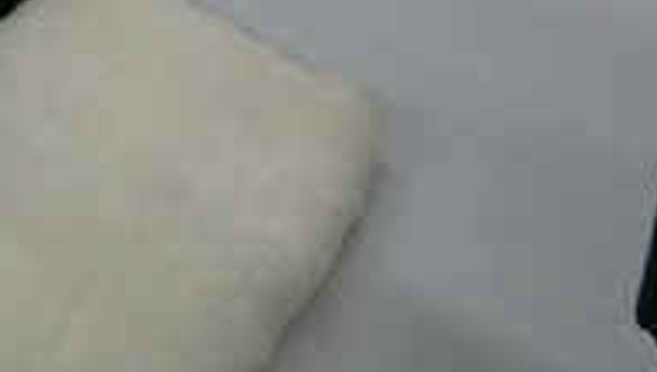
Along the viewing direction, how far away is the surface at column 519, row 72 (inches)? 6.9 in
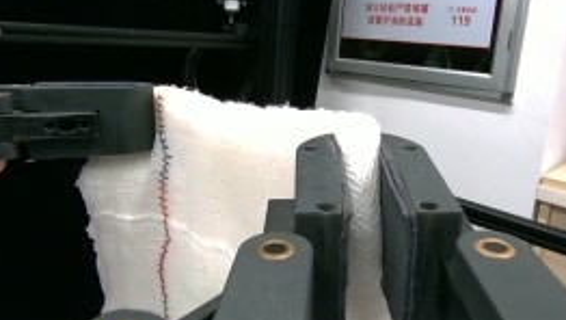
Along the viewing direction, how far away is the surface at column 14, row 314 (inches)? 54.0 in
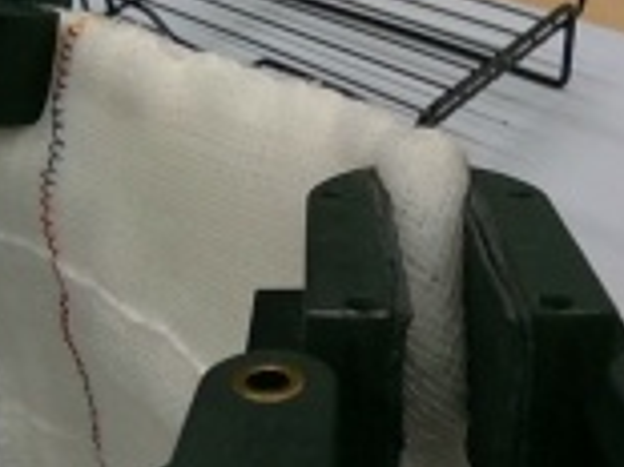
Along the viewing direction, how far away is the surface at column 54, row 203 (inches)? 6.6 in
